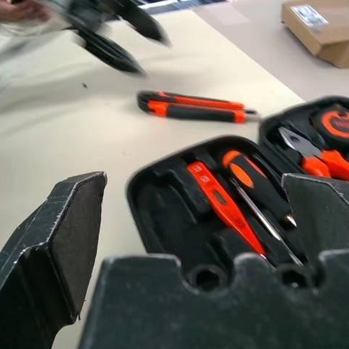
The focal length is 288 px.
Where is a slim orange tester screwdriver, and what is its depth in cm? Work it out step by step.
Position in the image: (219, 199)
Edges: (218, 216), (235, 203)
Size in the image = sqrt((235 - 218)**2 + (216 - 203)**2) = 21 px
Real size ~ 1.9 cm
Depth = focal length * real size / size in the image = 288 * 1.9 / 21 = 26.1 cm
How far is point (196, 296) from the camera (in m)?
0.047
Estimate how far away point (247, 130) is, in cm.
32.4
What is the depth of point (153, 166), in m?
0.271
